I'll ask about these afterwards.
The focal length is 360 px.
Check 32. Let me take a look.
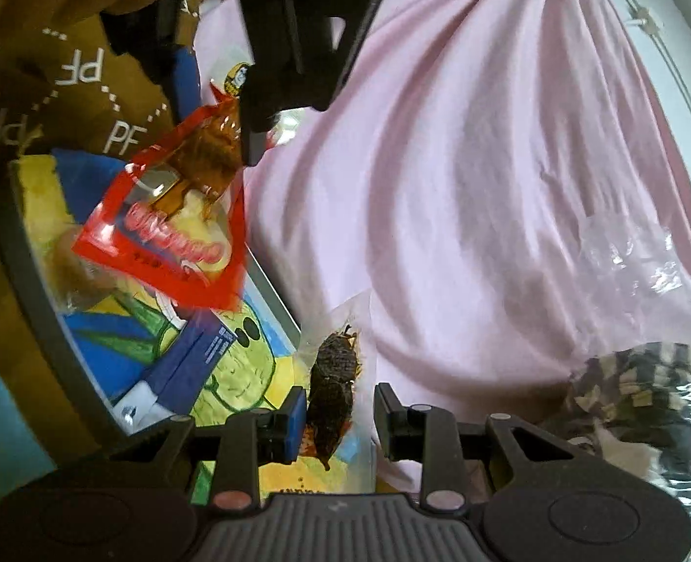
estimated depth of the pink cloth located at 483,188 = 0.449 meters
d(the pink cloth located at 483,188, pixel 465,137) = 0.073 meters
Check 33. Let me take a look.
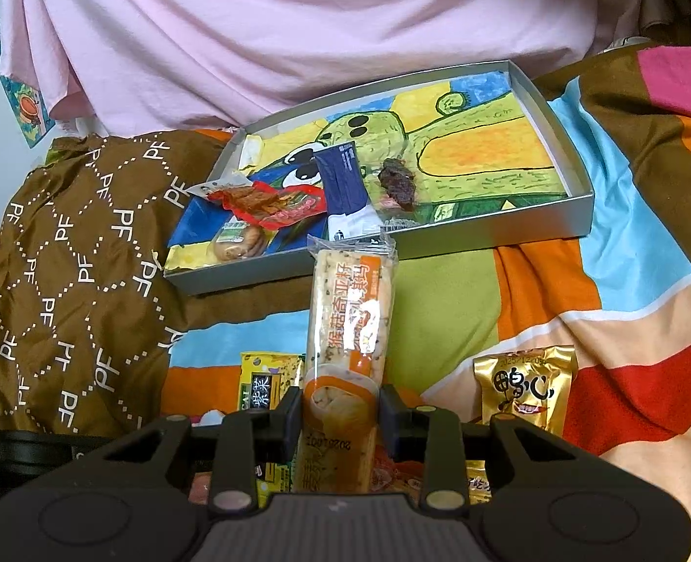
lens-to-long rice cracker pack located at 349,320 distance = 0.139 meters
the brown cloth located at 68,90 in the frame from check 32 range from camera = 0.155 meters
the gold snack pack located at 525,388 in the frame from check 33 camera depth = 0.178 meters
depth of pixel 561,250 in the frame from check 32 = 0.493 meters
